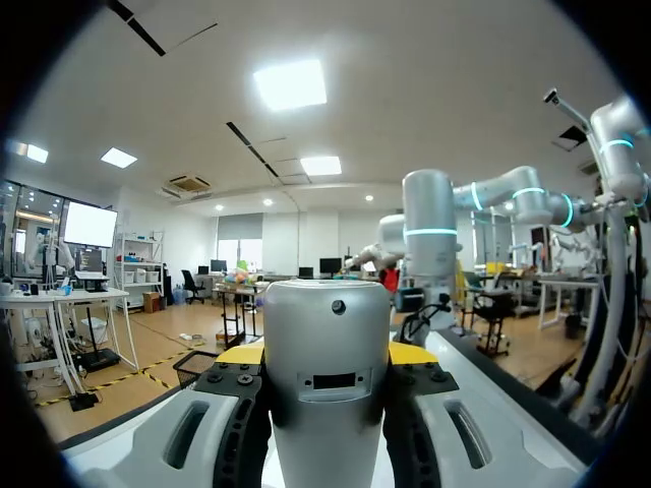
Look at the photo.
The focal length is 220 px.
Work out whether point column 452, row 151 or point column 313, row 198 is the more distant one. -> I think point column 313, row 198.
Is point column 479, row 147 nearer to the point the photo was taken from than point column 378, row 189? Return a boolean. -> True
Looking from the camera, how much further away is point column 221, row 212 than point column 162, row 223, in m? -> Point column 221, row 212 sits 1.21 meters further back.
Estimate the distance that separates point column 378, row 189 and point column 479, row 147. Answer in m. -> 2.25 meters
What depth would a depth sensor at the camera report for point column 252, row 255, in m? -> About 5.07 meters from the camera.
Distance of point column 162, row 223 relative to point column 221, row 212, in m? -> Looks like 1.64 meters.
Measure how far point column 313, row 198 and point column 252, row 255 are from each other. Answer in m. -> My estimate is 2.04 meters.
